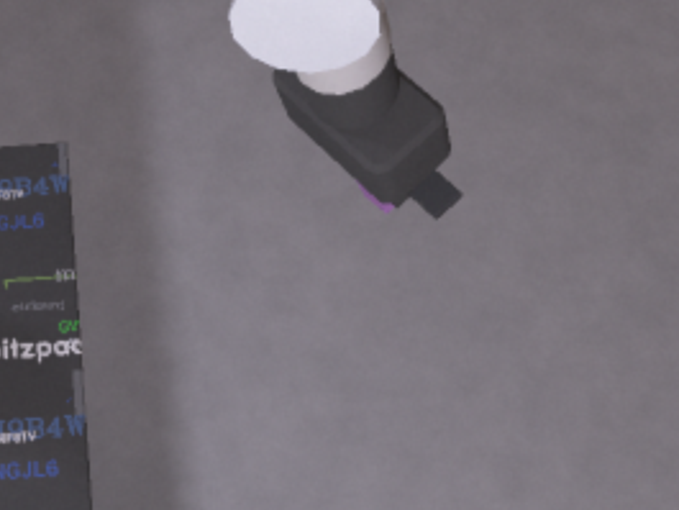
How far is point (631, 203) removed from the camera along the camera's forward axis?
1867mm

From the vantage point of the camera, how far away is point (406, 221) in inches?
70.62

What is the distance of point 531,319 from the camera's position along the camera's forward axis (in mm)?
1751

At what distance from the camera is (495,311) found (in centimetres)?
174.7
